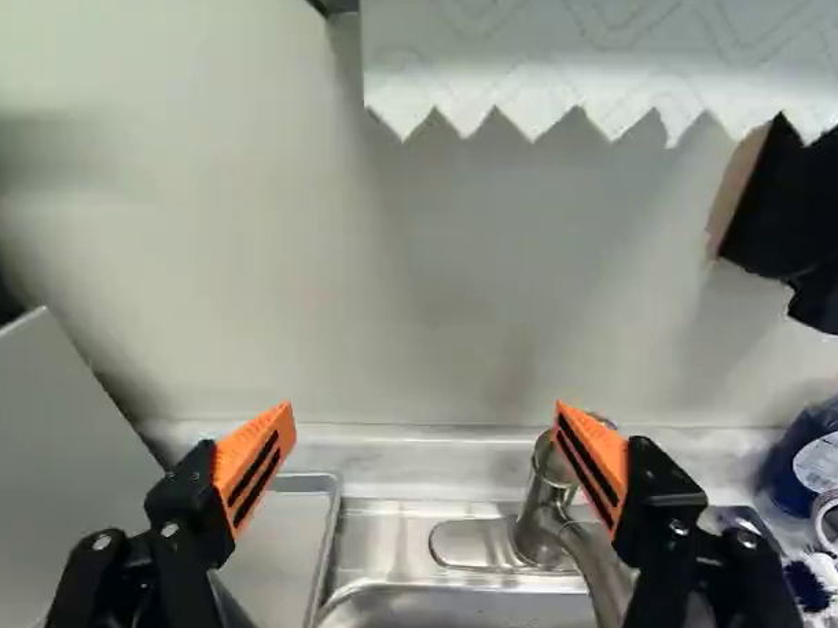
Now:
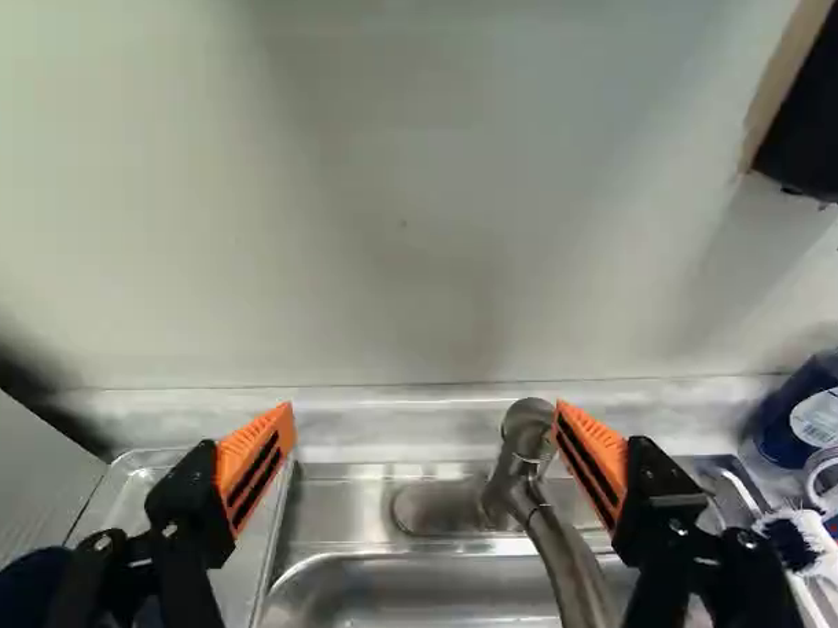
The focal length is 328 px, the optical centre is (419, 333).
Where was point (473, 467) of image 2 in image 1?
[506, 508]
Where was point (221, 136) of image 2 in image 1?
[339, 232]
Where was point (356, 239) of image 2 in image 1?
[420, 303]
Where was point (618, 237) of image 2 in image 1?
[621, 306]
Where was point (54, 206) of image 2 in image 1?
[205, 272]
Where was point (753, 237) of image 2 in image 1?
[730, 307]
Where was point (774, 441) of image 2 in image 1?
[784, 493]
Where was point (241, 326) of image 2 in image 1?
[317, 367]
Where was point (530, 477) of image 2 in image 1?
[559, 503]
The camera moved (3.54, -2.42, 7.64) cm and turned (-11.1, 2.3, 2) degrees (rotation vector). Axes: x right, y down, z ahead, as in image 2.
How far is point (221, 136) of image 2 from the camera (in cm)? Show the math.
In image 1: (339, 232)
Lens distortion: small
Corrected for the turn = (339, 232) rotated by (11.1, -2.3, -2) degrees = (312, 159)
Parallax in x = 312 - 221 = 91 px
Pixels from centre = 312 - 419 = -107 px
Depth = (focal length * move right - pixels from centre * move ahead) / parallax = (328 * 3.54 - (-107) * 7.64) / 91 = (1161.12 - (-817.48)) / 91 = 1978.6 / 91 = 21.7 cm
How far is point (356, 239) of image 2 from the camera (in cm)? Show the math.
In image 1: (420, 303)
Lens distortion: small
Corrected for the turn = (420, 303) rotated by (11.1, -2.3, -2) degrees = (404, 237)
Parallax in x = 404 - 356 = 48 px
Pixels from centre = 404 - 419 = -15 px
Depth = (focal length * move right - pixels from centre * move ahead) / parallax = (328 * 3.54 - (-15) * 7.64) / 48 = (1161.12 - (-114.6)) / 48 = 1275.72 / 48 = 26.6 cm
